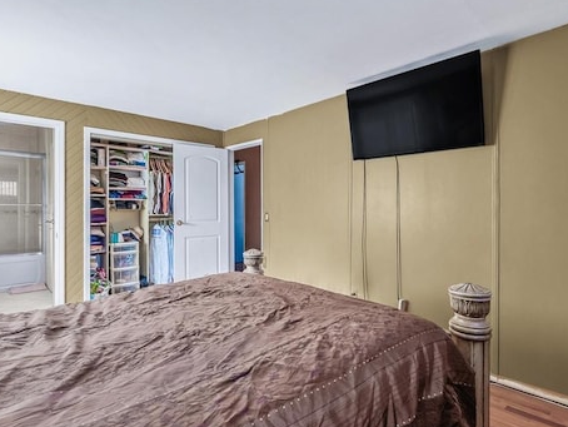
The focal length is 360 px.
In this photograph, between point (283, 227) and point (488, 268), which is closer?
point (488, 268)

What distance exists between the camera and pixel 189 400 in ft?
2.82

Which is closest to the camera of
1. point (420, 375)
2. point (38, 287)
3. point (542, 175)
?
point (420, 375)

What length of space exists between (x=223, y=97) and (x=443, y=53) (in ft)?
6.32

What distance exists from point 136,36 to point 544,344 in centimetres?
318

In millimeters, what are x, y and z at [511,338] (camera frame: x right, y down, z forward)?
(1494, 826, 2344)

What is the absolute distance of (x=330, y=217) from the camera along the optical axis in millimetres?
3512

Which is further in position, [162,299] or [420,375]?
[162,299]

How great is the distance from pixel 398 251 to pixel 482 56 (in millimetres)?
1525

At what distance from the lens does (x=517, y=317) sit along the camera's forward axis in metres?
2.33

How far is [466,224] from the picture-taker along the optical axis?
2.57 meters

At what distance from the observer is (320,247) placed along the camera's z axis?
11.9 ft

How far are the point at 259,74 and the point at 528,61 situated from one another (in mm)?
1850

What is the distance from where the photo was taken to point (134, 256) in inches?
181

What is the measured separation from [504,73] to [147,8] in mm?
2240

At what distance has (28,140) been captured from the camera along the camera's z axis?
5.58m

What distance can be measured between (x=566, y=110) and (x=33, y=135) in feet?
21.6

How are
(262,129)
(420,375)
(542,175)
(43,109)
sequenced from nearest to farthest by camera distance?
(420,375), (542,175), (43,109), (262,129)

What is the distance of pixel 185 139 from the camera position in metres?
4.51

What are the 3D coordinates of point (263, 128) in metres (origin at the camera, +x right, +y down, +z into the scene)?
(-0.25, -1.00, 4.27)

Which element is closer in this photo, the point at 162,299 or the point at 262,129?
the point at 162,299

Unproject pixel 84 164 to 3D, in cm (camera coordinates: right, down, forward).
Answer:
(-203, -49, 367)

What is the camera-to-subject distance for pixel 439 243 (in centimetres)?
270
